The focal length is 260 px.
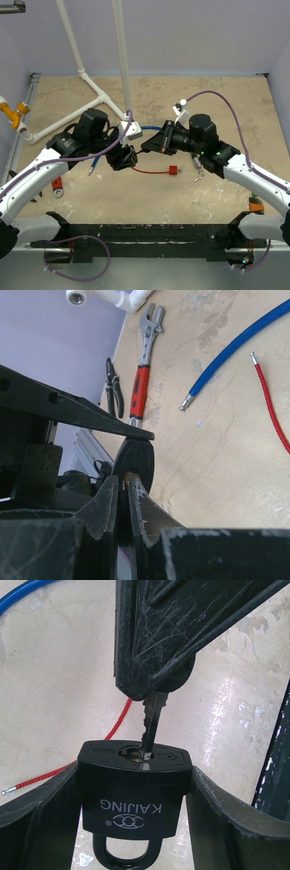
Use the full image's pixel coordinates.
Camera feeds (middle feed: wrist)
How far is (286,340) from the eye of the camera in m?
0.313

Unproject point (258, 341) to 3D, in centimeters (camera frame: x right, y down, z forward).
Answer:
(14.3, -11.8, 34.2)

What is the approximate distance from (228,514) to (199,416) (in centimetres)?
14.8

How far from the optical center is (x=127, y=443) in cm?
18.4

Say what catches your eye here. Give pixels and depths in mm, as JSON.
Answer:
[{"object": "red handle", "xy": [142, 374], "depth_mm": 517}]

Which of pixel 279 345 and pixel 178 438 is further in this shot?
pixel 178 438

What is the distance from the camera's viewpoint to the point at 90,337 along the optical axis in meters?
0.664

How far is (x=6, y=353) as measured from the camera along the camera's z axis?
0.584 metres

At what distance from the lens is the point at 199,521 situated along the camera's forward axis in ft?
1.276

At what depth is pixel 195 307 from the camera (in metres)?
0.439

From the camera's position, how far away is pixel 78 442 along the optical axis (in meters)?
0.768

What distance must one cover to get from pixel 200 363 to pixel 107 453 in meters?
0.317

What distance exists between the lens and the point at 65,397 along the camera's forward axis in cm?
17.0

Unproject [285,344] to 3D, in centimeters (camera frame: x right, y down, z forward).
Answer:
(16.2, -10.5, 31.4)

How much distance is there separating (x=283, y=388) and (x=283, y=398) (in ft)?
0.037

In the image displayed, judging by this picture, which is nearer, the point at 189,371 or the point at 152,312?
the point at 189,371

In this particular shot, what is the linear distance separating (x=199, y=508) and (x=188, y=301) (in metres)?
0.340

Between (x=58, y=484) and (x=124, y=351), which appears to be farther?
(x=124, y=351)
